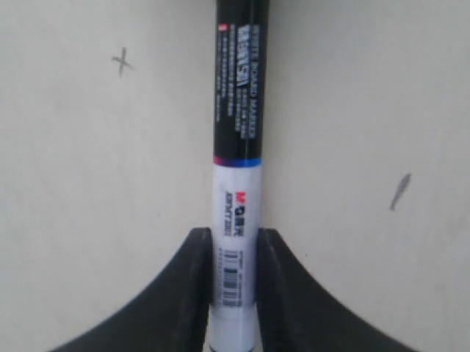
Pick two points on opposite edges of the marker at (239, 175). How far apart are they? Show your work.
Real size ≈ 1.4 cm
Edges: (214, 174), (261, 176)
Size in pixels = sqrt((261 - 214)^2 + (176 - 174)^2) = 47 px
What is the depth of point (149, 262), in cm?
14.9
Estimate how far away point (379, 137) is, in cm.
11.6
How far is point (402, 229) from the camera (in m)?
0.122
